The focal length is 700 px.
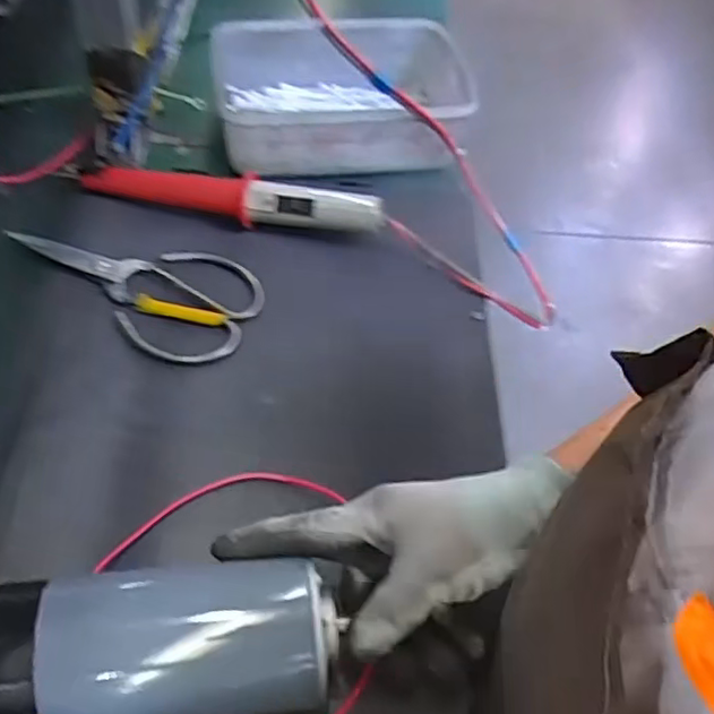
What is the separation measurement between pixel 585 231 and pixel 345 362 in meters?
1.653

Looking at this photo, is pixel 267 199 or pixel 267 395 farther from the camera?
pixel 267 199

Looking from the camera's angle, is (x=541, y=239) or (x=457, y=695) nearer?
(x=457, y=695)

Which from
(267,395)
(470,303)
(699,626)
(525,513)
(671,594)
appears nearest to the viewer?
(699,626)

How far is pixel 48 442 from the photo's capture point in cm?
43.2

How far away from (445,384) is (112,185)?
34.1 centimetres

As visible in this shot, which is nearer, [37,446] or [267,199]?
[37,446]

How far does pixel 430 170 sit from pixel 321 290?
0.195m

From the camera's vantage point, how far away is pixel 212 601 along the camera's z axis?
331mm

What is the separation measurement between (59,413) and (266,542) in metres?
0.196

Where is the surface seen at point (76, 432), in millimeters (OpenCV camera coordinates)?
(-184, 50, 445)

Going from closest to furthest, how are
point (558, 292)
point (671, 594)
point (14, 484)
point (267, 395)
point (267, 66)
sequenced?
point (671, 594) → point (14, 484) → point (267, 395) → point (267, 66) → point (558, 292)

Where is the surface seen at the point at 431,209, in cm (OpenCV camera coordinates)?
(7.3, -14.5, 70.8)

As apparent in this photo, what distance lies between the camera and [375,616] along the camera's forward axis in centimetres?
33.4

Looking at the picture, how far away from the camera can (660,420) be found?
24.0 centimetres

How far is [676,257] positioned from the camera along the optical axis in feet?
6.211

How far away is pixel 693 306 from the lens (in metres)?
1.860

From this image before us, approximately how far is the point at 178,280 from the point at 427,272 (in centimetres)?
20.1

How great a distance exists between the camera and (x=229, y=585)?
337 mm

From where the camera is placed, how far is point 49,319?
1.672 ft

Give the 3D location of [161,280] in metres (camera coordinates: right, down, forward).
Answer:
(-0.154, -0.060, 0.542)

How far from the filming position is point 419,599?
1.072 feet

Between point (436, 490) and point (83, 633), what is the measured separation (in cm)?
18.3
